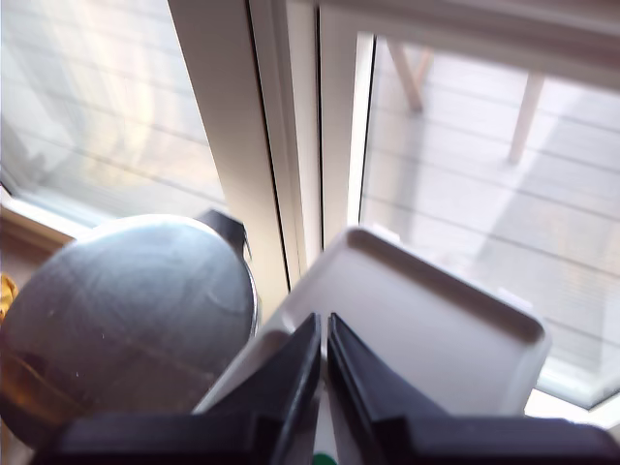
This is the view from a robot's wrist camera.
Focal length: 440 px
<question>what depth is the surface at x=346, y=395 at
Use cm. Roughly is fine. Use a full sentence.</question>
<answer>The distance from the camera to the surface at x=346, y=395 comes out to 9 cm.</answer>
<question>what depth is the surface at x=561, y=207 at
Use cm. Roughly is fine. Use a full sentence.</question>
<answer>The distance from the camera to the surface at x=561, y=207 comes out to 58 cm.</answer>
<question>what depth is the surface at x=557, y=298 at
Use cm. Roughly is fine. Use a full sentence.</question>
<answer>The distance from the camera to the surface at x=557, y=298 comes out to 71 cm.</answer>
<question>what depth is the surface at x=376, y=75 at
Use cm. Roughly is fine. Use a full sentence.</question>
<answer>The distance from the camera to the surface at x=376, y=75 comes out to 53 cm.</answer>
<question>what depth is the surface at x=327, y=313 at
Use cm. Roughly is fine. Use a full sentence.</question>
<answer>The distance from the camera to the surface at x=327, y=313 comes out to 48 cm.</answer>
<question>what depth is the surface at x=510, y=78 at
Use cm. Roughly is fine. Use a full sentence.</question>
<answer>The distance from the camera to the surface at x=510, y=78 comes out to 47 cm.</answer>
